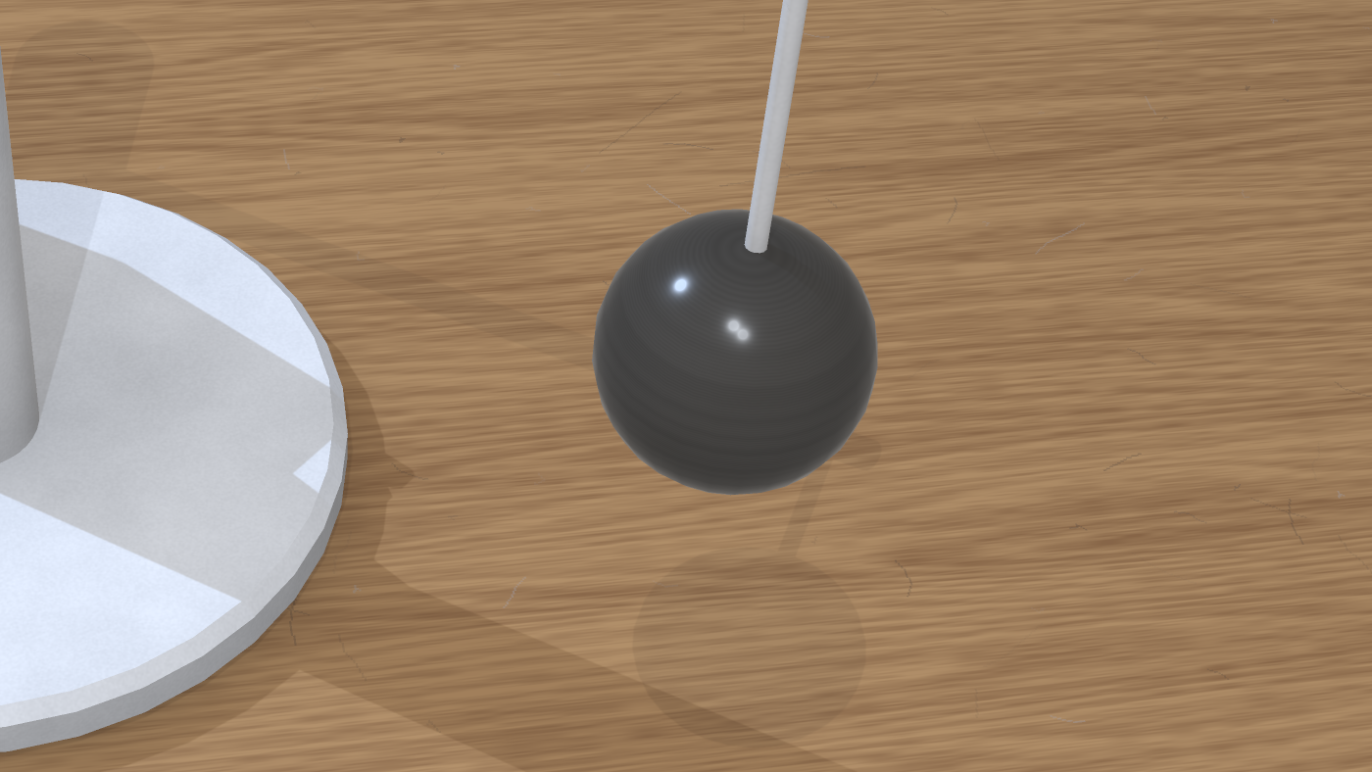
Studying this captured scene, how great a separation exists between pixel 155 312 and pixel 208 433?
38mm

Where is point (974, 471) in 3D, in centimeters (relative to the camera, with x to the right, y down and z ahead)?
(6.5, 1.9, 61.0)

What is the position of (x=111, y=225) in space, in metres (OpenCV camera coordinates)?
(-0.130, -0.036, 0.616)

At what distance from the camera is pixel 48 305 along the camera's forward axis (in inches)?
23.52

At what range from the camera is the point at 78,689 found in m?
0.527

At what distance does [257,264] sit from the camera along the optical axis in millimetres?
613

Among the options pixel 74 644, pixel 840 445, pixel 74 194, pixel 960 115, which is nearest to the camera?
pixel 840 445

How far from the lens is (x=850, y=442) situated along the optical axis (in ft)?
2.008

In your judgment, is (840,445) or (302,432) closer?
(840,445)

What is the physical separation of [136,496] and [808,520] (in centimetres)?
14.4

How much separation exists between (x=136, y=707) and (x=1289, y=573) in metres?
0.250

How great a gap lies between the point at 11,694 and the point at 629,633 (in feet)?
0.414

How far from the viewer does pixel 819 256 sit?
0.397 meters

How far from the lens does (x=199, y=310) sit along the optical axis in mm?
601

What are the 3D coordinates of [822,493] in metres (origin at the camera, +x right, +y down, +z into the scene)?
(0.030, 0.024, 0.601)

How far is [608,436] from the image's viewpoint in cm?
60.6

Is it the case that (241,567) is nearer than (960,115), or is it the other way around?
(241,567)

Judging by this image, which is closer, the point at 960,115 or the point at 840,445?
the point at 840,445

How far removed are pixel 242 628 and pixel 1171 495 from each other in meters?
0.210

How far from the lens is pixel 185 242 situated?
615 millimetres

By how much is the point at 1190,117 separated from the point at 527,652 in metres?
0.250

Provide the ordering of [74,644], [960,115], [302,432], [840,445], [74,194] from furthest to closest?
[960,115] > [74,194] > [302,432] > [74,644] > [840,445]

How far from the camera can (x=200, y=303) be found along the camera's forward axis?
0.602 meters
